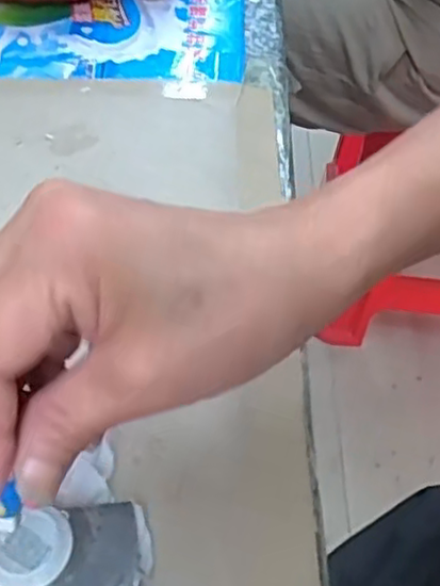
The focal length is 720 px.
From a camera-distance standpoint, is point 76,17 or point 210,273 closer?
point 210,273

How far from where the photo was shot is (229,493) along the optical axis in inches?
10.91

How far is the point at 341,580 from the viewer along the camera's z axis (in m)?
0.374

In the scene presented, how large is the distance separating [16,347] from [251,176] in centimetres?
24.2

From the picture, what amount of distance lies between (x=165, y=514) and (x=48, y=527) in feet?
0.146

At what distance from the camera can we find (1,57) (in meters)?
0.466

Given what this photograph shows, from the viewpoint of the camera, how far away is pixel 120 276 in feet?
0.615

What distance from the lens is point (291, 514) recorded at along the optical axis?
10.93 inches

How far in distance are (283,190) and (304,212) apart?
175 millimetres

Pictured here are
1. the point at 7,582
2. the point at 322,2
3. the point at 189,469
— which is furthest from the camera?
the point at 322,2

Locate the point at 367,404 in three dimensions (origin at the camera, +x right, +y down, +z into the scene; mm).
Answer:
(231, 174, 1134)

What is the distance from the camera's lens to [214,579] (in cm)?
25.7

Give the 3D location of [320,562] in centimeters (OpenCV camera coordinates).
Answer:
(3.7, 9.9, 27.0)

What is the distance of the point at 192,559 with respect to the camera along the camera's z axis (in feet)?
0.851

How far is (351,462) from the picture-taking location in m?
1.094

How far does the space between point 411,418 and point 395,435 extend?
0.044 m

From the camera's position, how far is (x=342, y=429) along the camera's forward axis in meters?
1.111

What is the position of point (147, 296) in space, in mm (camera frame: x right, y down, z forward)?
(-19, 1, 190)

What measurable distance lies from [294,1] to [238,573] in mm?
717

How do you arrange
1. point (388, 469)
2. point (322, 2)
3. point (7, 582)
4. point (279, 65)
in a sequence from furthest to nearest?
point (388, 469) → point (322, 2) → point (279, 65) → point (7, 582)

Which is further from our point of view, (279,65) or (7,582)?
(279,65)

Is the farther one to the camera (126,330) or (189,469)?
(189,469)

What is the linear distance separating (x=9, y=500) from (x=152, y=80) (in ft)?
1.014
